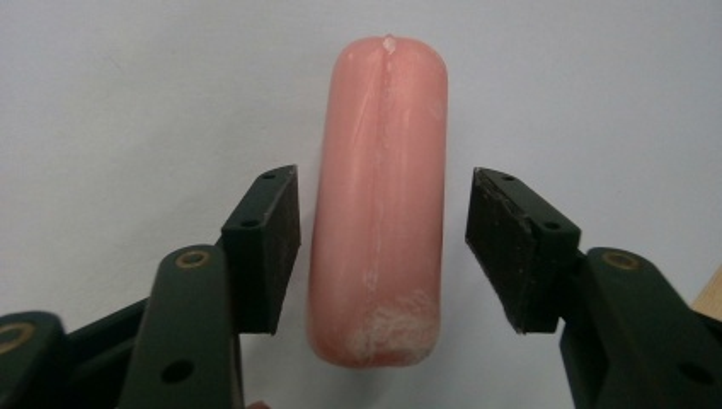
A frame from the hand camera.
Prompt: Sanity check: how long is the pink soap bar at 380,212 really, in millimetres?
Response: 75 millimetres.

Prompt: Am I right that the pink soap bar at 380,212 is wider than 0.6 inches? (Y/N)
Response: Y.

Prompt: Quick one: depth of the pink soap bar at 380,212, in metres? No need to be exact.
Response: 0.08 metres.

